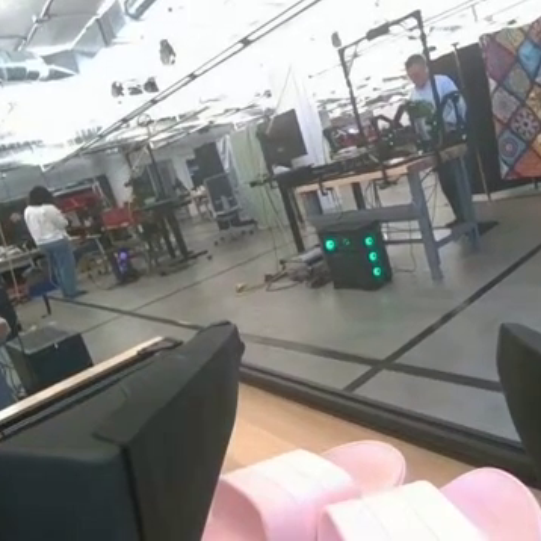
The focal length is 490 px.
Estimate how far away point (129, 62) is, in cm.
450.1
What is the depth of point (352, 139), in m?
3.678
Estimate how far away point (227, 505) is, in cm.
35.4
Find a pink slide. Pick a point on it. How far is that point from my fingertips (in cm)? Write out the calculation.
Where the fingertips would meet: pixel (374, 352), depth ≈ 10.9 cm
Pink slide: pixel (485, 508), depth ≈ 29.6 cm
Forward = object depth - fingertip depth = 29.6 - 10.9 = 18.7 cm
Right of the fingertips ≈ 8.6 cm
Down from the fingertips ≈ 12.7 cm
Distance = sqrt(forward^2 + right^2 + down^2) = sqrt(18.7^2 + 8.6^2 + 12.7^2) = 24.2 cm
